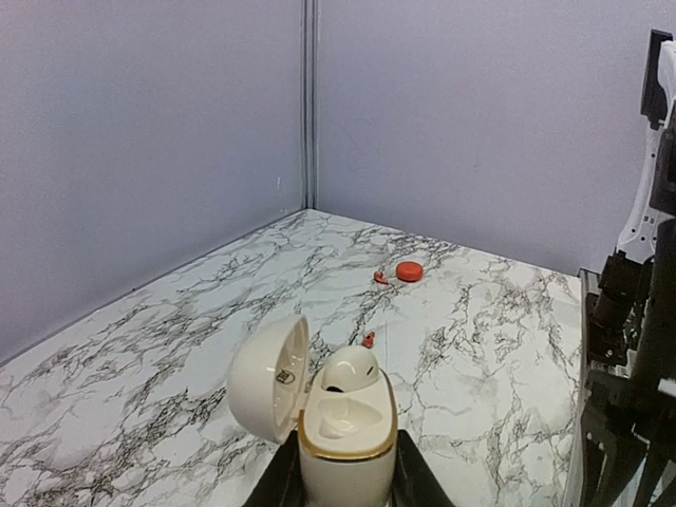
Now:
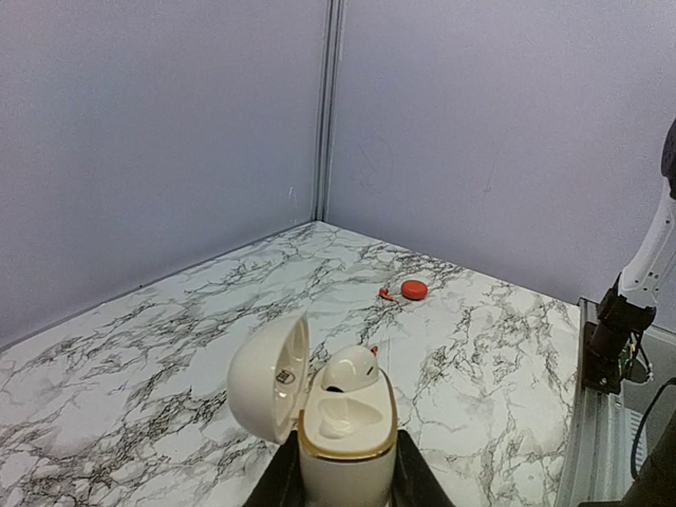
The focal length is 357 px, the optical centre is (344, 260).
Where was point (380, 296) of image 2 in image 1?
[375, 280]
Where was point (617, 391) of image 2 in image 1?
[624, 362]
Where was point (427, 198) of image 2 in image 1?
[417, 177]
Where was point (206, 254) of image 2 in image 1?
[197, 251]
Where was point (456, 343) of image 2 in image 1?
[456, 323]
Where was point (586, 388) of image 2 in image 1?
[592, 361]
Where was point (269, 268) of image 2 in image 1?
[261, 260]
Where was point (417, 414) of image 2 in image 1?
[419, 399]
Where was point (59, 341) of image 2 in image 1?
[55, 352]
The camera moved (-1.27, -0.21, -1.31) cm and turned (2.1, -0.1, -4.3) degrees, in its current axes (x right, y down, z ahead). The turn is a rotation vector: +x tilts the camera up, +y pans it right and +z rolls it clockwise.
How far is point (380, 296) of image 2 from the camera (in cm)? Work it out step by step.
Same point in image 1: (375, 280)
Lens distortion: small
With the camera's turn undone = (375, 280) rotated by (-2.1, 0.1, 4.3) degrees = (374, 295)
Shift in x = 374 − 380 = -6 px, too small to triangulate
Depth ≈ 63.4 cm
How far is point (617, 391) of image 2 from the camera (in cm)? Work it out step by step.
Same point in image 1: (624, 362)
Lens distortion: too large to triangulate
Depth ≈ 40.5 cm
